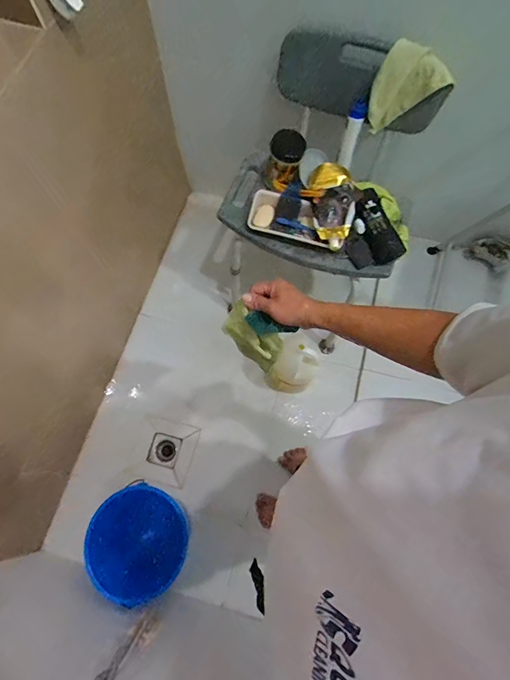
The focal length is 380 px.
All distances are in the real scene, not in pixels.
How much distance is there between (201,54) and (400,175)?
73.1cm

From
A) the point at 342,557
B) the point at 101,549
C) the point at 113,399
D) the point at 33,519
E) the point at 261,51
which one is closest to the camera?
the point at 342,557

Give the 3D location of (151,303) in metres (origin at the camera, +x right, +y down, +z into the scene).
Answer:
(-0.402, -0.140, 1.461)

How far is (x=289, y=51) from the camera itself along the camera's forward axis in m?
0.99

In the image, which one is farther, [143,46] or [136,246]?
[136,246]

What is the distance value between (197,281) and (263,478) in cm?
78.1

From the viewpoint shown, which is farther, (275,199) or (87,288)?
(87,288)

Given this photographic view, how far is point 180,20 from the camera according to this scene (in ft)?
3.60

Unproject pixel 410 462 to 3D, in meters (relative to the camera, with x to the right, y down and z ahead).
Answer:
(0.111, 0.088, 0.270)

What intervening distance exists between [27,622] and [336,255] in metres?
1.33

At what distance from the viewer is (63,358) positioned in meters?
1.31

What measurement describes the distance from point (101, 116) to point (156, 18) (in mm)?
321

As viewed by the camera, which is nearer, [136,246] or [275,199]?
[275,199]

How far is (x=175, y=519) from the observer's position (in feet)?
3.36

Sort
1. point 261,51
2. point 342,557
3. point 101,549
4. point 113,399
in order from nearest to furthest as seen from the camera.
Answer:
point 342,557, point 101,549, point 261,51, point 113,399

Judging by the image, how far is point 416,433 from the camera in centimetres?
29.0

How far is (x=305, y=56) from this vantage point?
3.174 feet

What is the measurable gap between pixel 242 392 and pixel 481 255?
1044 millimetres

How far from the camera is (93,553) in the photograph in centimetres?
92.4

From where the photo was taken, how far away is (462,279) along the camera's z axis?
1461 millimetres

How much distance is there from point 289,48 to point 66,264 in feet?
3.08

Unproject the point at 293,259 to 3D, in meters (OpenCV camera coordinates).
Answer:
(0.110, -0.228, 1.066)

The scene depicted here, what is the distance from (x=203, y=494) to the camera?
1.29 meters
